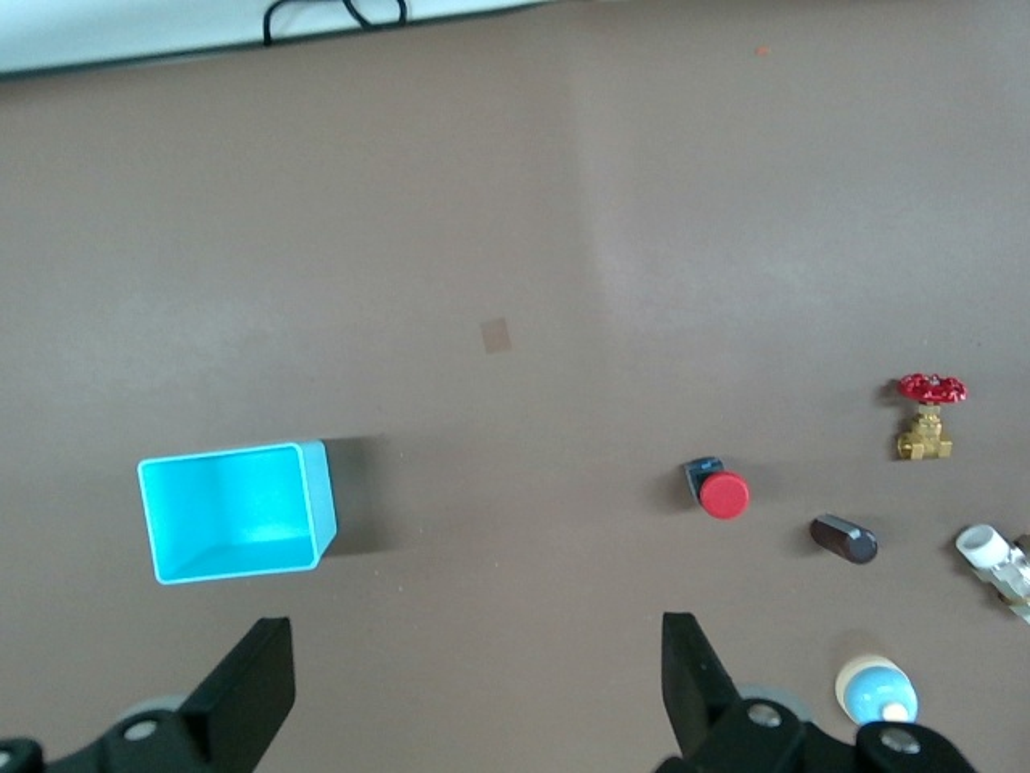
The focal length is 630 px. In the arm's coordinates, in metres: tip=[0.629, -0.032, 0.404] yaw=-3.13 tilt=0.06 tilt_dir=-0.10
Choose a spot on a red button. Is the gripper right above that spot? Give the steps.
Red button: at (725, 490)
Going straight down, the gripper lands at: (537, 424)
Gap right in the image ~ 0.151 m
Gap up in the image ~ -0.045 m
Image right, in the arm's axes = (cos(yaw), sin(yaw)) = (cos(-3.13), sin(-3.13)) = (-1.000, -0.012)
Image up, in the arm's axes = (-sin(yaw), cos(yaw)) = (0.012, -1.000)
Move = gap right * image right + gap up * image up = 0.151 * (-1.000, -0.012) + (-0.045) * (0.012, -1.000) = (-0.152, 0.043) m
Goal = tip + move = (0.629, -0.032) + (-0.152, 0.043) = (0.477, 0.011) m
Distance to move = sqrt((-0.152)**2 + 0.043**2) = 0.158 m
Lined up (within 0.02 m)? 0.158 >= 0.02, so no
